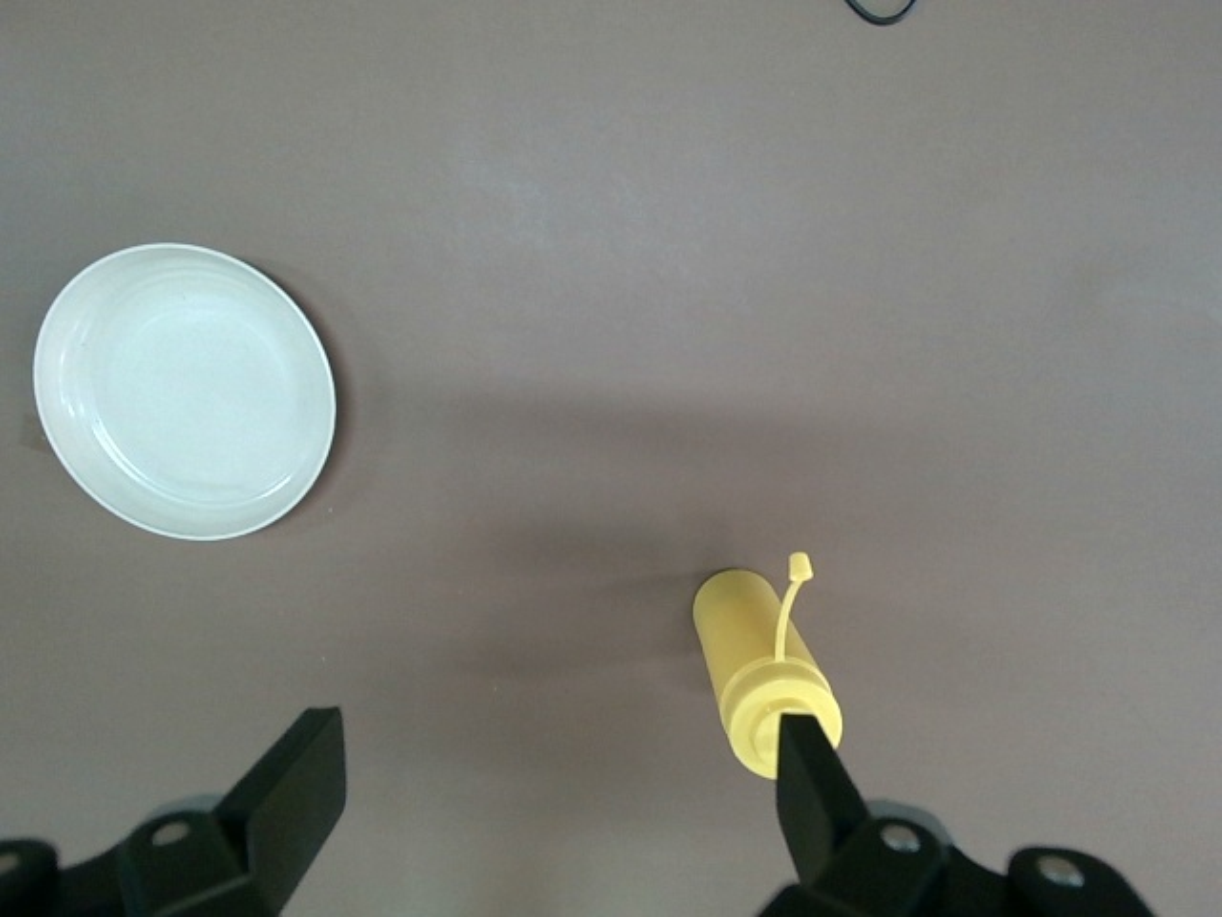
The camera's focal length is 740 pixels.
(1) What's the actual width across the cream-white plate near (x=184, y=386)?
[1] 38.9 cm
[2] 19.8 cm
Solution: 2
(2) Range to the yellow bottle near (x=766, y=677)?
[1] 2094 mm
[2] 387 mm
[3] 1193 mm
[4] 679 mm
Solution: 2
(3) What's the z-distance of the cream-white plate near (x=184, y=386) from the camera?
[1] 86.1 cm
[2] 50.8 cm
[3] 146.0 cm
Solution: 2
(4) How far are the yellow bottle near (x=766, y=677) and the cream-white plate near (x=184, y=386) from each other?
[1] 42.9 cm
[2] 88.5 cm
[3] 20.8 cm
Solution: 1
